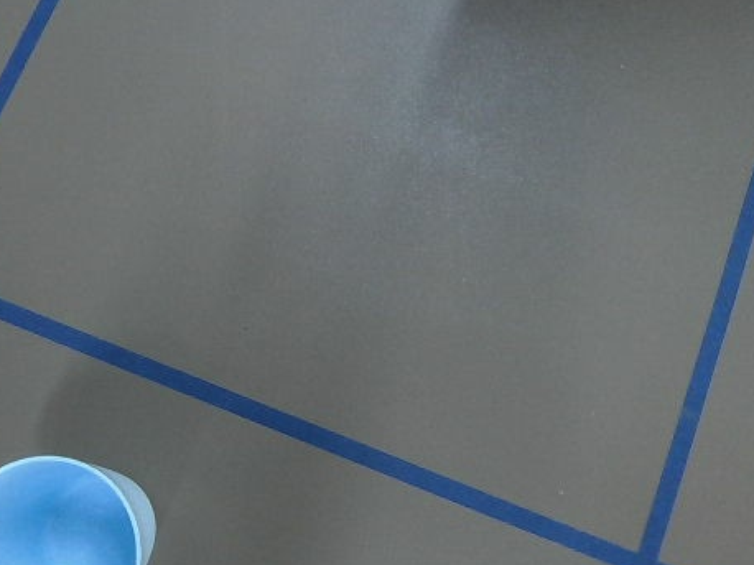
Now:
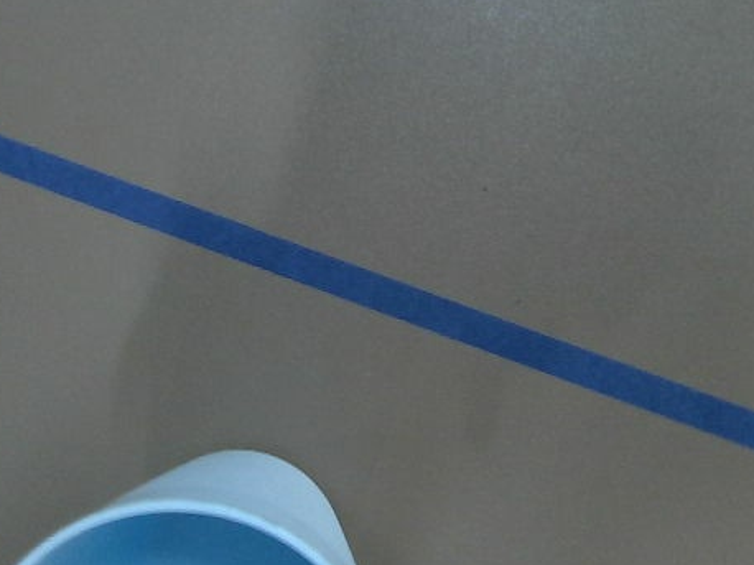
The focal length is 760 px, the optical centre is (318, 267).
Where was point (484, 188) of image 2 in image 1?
[245, 328]
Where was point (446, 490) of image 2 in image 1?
[219, 497]
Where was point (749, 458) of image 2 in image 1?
[387, 481]
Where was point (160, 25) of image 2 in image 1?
[77, 237]
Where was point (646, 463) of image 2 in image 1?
[330, 483]
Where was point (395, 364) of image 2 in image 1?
[194, 424]
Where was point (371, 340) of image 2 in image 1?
[181, 410]
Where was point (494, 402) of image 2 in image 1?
[247, 446]
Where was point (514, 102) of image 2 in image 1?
[262, 284]
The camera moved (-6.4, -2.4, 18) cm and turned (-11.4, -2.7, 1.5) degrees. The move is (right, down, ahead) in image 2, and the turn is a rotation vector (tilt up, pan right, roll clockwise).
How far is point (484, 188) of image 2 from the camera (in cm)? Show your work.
Match in image 1: (245, 328)
Lens distortion: small
Without the rotation = (245, 328) rotated by (11.4, 2.7, -1.5) degrees = (281, 178)
Shift in x = 281 - 484 = -203 px
Pixels from centre = 281 - 318 = -37 px
Depth = (focal length * move right - pixels from centre * move ahead) / shift = (760 * (-6.4) - (-37) * 18) / (-203) = (-4864 - (-666)) / (-203) = -4198 / (-203) = 20.7 cm
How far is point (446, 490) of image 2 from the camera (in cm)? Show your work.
Match in image 1: (219, 497)
Lens distortion: small
Without the rotation = (219, 497) rotated by (11.4, 2.7, -1.5) degrees = (262, 341)
Shift in x = 262 - 446 = -184 px
Pixels from centre = 262 - 318 = -56 px
Depth = (focal length * move right - pixels from centre * move ahead) / shift = (760 * (-6.4) - (-56) * 18) / (-184) = (-4864 - (-1008)) / (-184) = -3856 / (-184) = 21.0 cm
